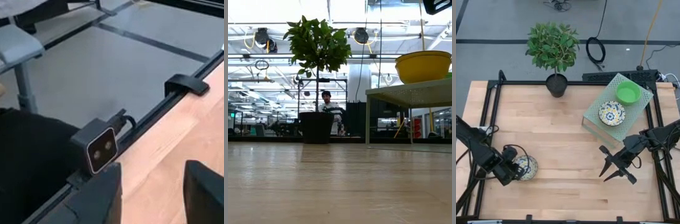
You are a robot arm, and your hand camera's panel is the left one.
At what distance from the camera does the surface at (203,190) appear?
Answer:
Approximately 85 millimeters
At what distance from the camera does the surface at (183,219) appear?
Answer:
Approximately 337 millimeters
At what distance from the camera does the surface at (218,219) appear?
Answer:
Approximately 77 millimeters
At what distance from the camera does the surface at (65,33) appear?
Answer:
Approximately 2708 millimeters
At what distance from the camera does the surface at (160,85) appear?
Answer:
Approximately 2019 millimeters
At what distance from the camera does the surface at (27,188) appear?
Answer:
Approximately 616 millimeters
